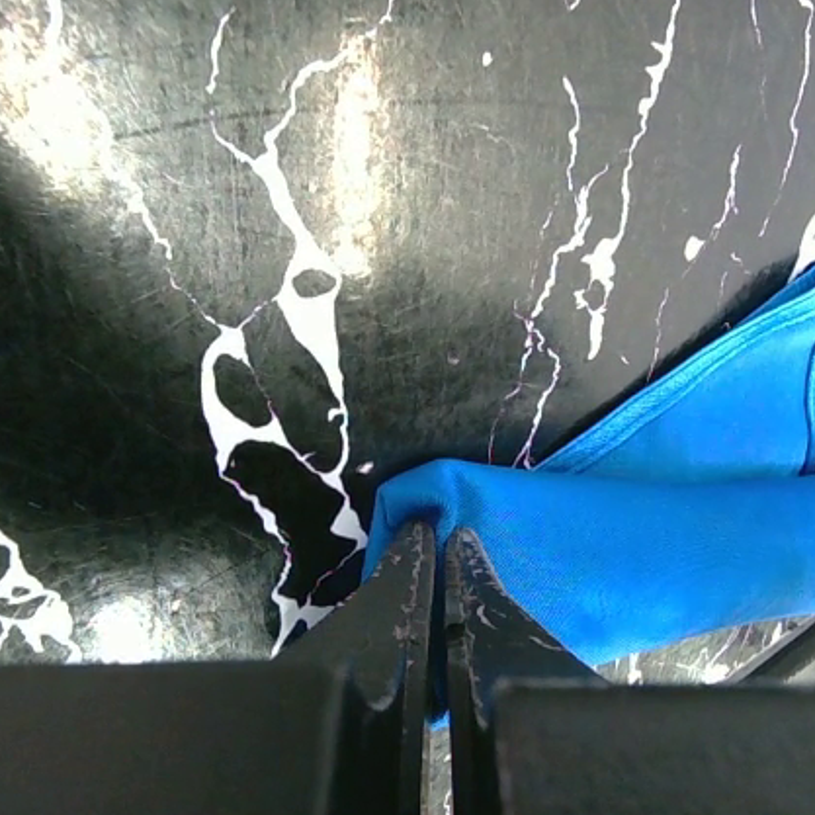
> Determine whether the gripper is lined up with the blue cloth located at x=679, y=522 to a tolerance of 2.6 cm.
no
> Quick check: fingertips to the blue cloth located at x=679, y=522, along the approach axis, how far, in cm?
2.3 cm
